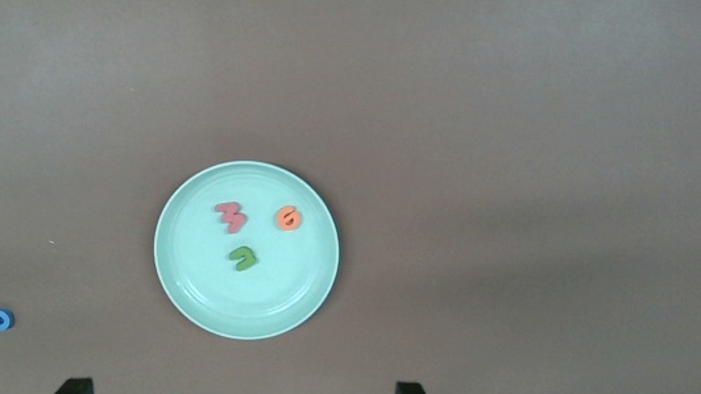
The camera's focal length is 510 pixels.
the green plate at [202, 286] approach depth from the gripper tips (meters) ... 0.41
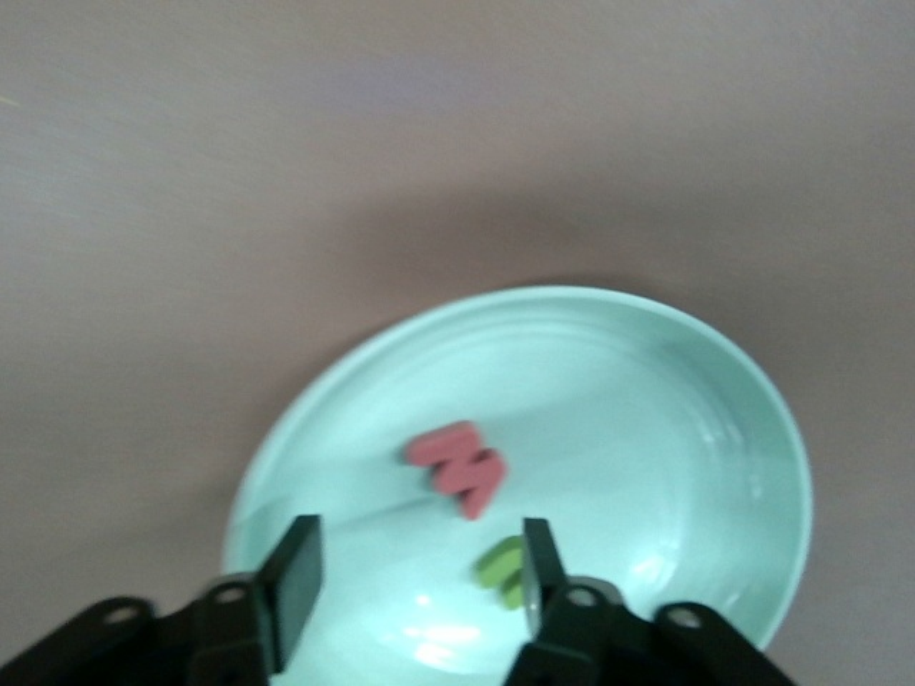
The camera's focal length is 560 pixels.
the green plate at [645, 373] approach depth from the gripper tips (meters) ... 0.03
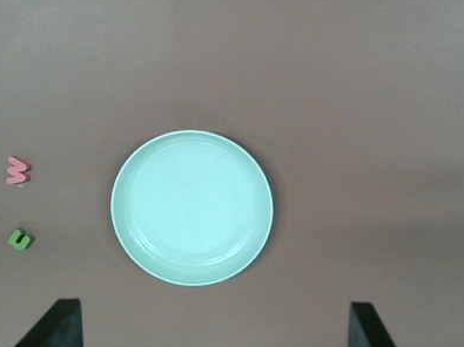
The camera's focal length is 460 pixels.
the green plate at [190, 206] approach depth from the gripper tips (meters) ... 0.41
